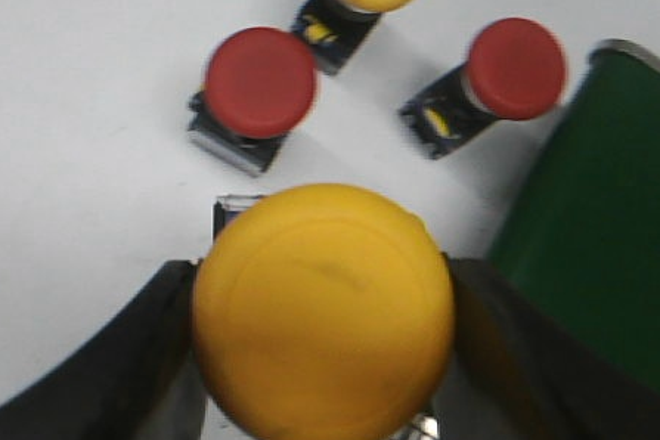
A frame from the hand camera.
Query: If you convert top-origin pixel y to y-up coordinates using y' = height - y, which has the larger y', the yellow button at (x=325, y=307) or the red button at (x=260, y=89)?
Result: the red button
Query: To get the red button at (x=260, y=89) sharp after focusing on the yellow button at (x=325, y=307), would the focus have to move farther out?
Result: yes
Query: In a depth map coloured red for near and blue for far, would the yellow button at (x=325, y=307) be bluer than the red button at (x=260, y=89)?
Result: no
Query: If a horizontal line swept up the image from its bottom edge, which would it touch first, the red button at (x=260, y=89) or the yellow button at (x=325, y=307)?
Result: the yellow button
